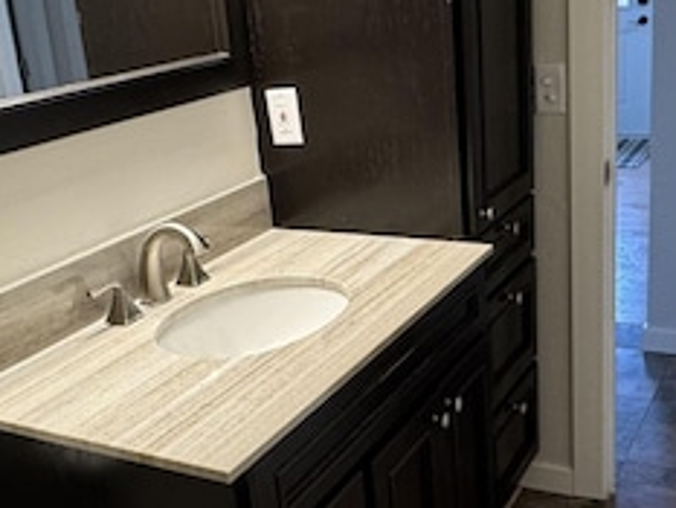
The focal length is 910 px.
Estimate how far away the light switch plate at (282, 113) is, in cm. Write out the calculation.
Endpoints: (279, 86), (288, 148)
True size ≈ 13.3 cm
Apparent size = √((288 - 279)² + (148 - 86)²) = 63 px
Distance from the camera = focal length · true size / apparent size = 910 · 13.3 / 63 = 192.1 cm
